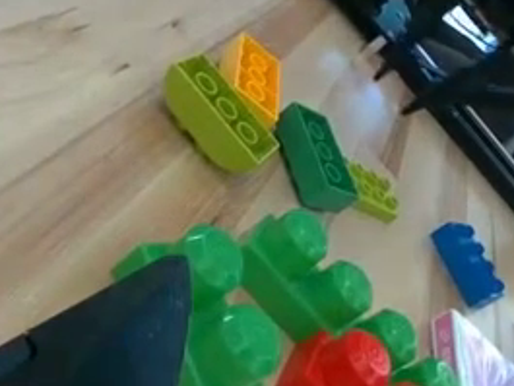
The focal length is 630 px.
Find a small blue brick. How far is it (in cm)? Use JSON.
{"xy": [462, 253], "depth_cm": 47.5}
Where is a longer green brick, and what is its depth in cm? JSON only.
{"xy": [303, 130], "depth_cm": 37.3}
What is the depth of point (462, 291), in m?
0.47
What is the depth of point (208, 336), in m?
0.21
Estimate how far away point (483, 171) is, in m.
0.71
